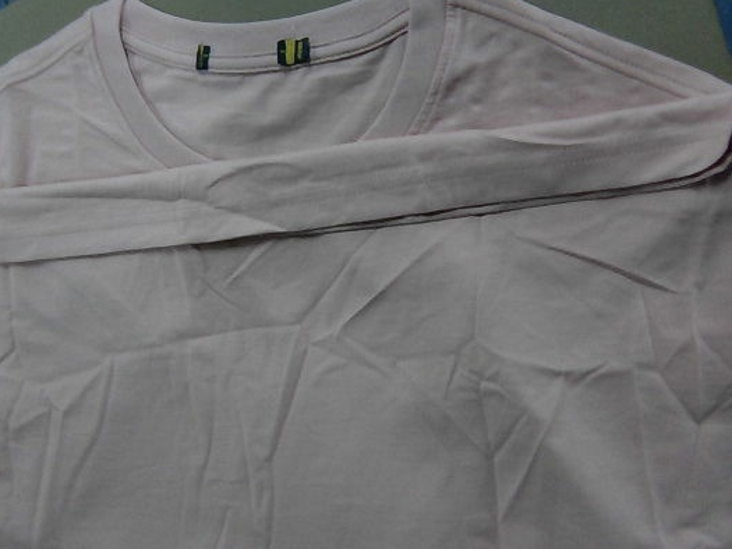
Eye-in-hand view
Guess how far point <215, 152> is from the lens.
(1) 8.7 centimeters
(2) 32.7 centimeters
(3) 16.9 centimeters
2
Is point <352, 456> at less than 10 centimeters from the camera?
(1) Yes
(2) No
2
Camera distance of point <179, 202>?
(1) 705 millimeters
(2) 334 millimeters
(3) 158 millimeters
2
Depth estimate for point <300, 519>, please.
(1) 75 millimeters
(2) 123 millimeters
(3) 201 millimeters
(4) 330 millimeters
4
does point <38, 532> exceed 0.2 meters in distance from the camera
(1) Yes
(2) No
1
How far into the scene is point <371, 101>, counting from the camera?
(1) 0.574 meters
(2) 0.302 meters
2
